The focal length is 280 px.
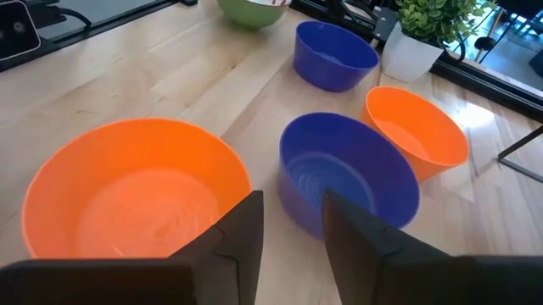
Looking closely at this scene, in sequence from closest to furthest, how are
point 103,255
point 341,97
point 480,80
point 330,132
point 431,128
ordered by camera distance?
1. point 103,255
2. point 330,132
3. point 431,128
4. point 341,97
5. point 480,80

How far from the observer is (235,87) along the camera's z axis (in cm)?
31.7

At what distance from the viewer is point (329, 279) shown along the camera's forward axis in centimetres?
19.8

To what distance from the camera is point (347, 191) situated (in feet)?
0.84

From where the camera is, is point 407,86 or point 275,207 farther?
point 407,86

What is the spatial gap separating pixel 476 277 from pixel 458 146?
1.011 feet

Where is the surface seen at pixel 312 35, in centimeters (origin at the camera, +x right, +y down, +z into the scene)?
(6.3, -17.6, 40.1)

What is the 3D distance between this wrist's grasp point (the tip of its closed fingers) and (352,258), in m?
0.04

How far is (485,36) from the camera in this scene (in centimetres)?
100.0

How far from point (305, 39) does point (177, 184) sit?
291 millimetres

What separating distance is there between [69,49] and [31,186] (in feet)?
0.69

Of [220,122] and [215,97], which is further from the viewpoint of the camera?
[215,97]

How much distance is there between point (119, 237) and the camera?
0.577 ft

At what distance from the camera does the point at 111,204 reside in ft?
0.61

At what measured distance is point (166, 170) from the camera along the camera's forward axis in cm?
21.3

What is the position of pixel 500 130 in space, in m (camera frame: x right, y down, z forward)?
(0.364, -0.039, 0.431)

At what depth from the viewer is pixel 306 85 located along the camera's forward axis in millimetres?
362

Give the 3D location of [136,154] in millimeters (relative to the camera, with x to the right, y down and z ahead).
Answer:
(-96, -1, 198)

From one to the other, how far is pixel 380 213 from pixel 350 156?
6.2cm

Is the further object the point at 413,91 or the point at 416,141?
the point at 413,91

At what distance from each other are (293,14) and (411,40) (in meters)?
0.22

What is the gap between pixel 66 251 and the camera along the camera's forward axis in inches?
5.99

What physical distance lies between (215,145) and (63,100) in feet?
0.51

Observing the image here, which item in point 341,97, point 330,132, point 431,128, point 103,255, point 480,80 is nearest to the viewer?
point 103,255

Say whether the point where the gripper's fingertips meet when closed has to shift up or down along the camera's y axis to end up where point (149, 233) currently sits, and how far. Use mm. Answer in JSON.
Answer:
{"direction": "down", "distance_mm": 34}

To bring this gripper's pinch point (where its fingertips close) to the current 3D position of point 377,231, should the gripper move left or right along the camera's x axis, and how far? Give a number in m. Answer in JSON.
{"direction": "right", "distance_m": 0.017}

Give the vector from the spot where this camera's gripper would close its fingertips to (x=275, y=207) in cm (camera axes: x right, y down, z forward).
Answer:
(-0.6, 2.4, 11.6)
